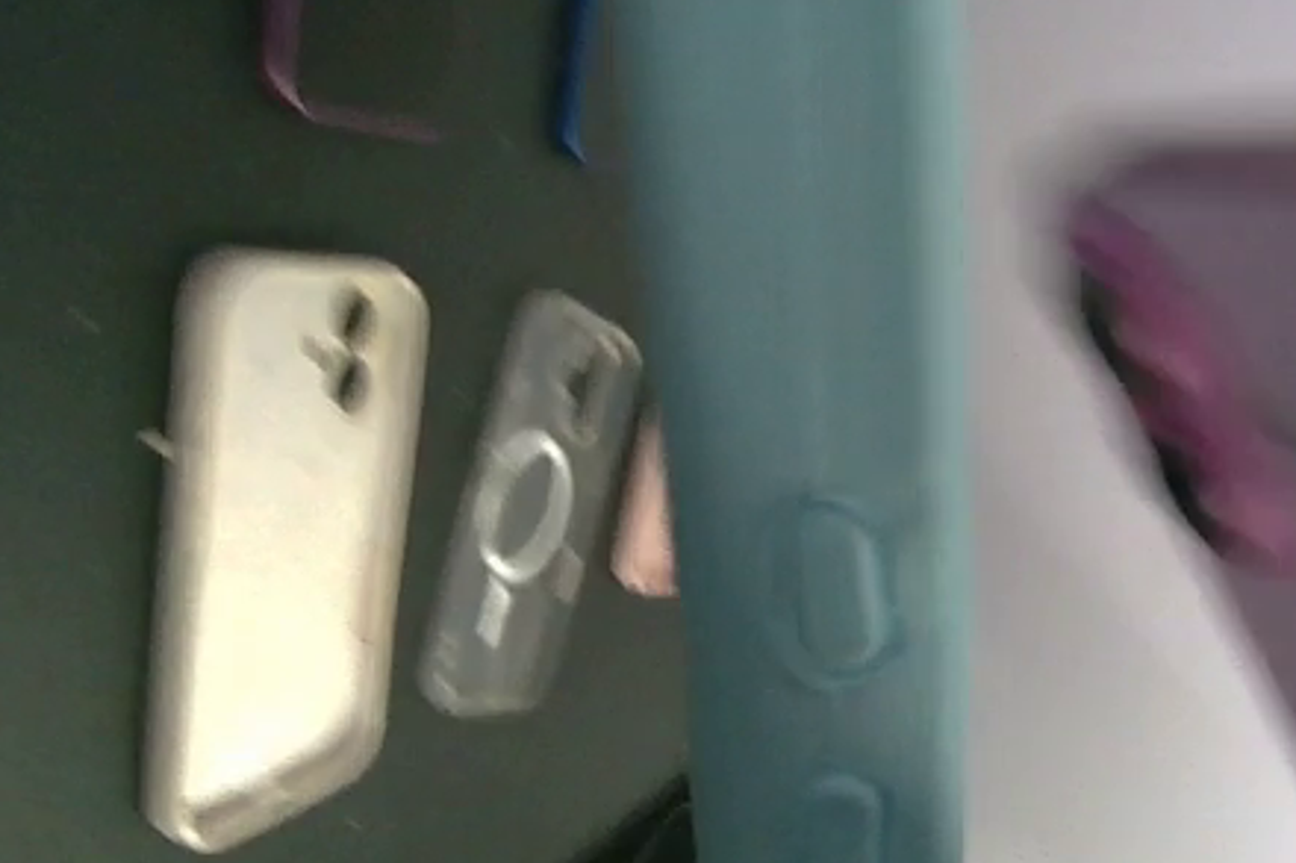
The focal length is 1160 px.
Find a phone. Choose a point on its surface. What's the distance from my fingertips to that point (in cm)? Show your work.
Where the fingertips would meet: pixel (786, 861), depth ≈ 9.6 cm
Phone: pixel (298, 351), depth ≈ 29.8 cm
Ahead = object depth − fingertip depth = 29.8 − 9.6 = 20.2 cm
Right of the fingertips ≈ -12.5 cm
Down from the fingertips ≈ -6.1 cm
Straight-line distance = √(ahead² + right² + down²) = √(20.2² + (-12.5)² + (-6.1)²) = 24.5 cm
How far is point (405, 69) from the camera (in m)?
0.309
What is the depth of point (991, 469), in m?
0.759
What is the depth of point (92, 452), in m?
0.249
